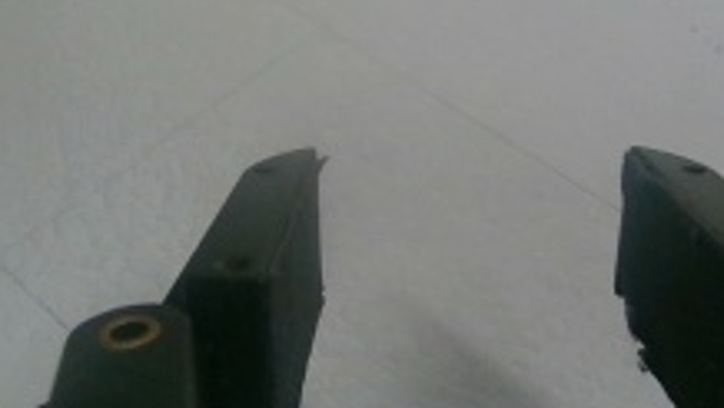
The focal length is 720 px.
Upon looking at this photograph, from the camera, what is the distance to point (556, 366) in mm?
132

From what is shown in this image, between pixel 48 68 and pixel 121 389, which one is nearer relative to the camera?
pixel 121 389

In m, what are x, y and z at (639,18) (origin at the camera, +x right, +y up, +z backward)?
(0.078, 0.052, -0.195)

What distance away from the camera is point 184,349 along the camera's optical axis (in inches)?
2.55

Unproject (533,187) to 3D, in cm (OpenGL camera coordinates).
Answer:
(3.8, 0.4, -15.7)

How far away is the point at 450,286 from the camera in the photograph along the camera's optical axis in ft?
0.463

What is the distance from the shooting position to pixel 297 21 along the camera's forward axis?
0.602ft

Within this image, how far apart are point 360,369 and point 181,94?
7.7cm

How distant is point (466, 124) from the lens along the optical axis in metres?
0.166

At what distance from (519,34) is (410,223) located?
0.227 feet

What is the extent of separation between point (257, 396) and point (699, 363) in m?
0.048

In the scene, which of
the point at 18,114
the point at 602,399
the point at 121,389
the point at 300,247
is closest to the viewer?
the point at 121,389

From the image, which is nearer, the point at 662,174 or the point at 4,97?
the point at 662,174

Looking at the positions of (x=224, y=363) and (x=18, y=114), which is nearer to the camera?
(x=224, y=363)

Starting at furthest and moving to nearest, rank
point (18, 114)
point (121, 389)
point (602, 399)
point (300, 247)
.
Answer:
point (18, 114) > point (602, 399) > point (300, 247) > point (121, 389)

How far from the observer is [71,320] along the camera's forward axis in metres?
0.132

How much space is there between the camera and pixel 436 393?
0.421 ft

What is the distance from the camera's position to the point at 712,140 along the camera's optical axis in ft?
0.554

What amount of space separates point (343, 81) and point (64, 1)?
0.073m

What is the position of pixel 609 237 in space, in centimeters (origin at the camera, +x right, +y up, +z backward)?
(5.3, -0.7, -15.0)

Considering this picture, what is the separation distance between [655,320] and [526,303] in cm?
5.2

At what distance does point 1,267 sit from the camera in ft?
0.452

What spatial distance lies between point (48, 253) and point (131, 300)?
0.019 m
